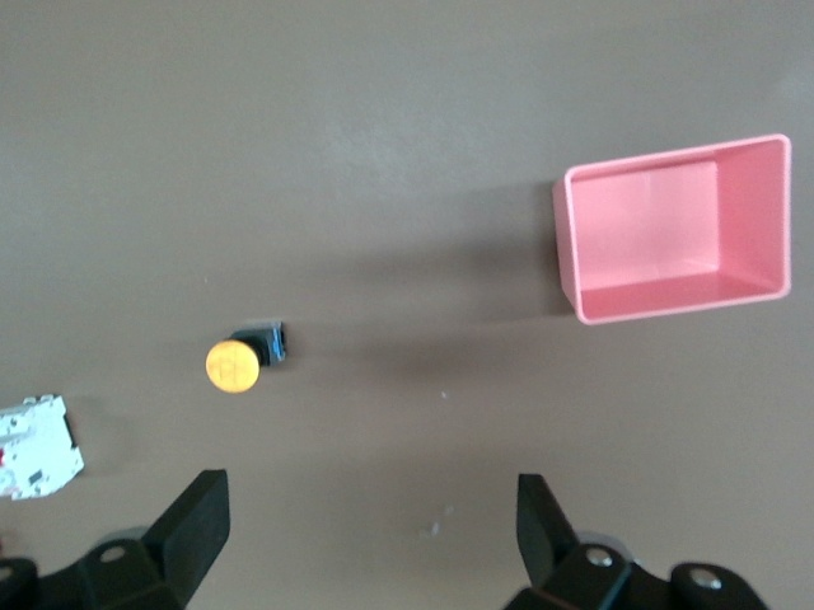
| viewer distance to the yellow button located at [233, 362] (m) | 0.354 |
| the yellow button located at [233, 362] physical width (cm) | 3.8 |
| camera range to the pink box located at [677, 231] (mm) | 395 |
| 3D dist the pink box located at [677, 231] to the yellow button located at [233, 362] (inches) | 14.2 |
